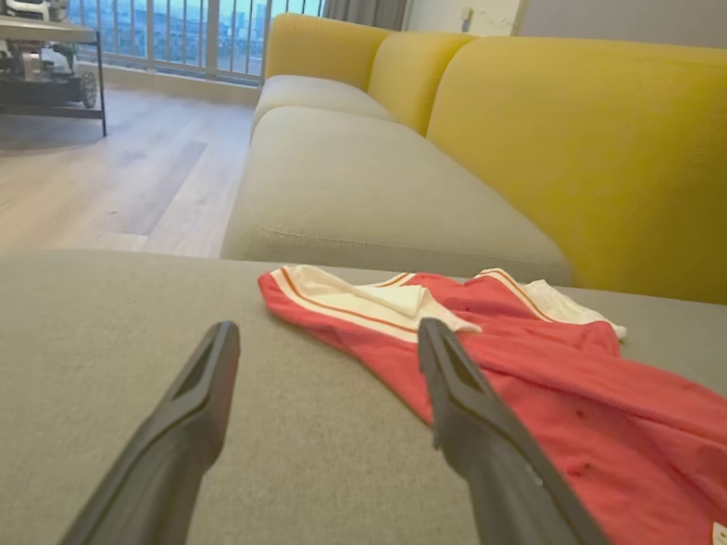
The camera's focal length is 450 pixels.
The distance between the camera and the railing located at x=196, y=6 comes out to 132 in.
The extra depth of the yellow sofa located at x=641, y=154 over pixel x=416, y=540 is 20 in.
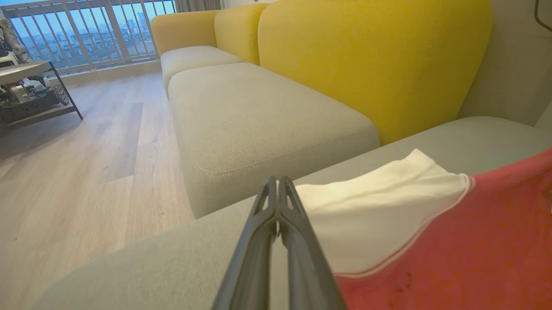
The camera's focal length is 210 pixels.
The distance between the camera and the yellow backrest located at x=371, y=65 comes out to 26 in.
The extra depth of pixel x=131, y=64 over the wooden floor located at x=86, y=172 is 70 in.
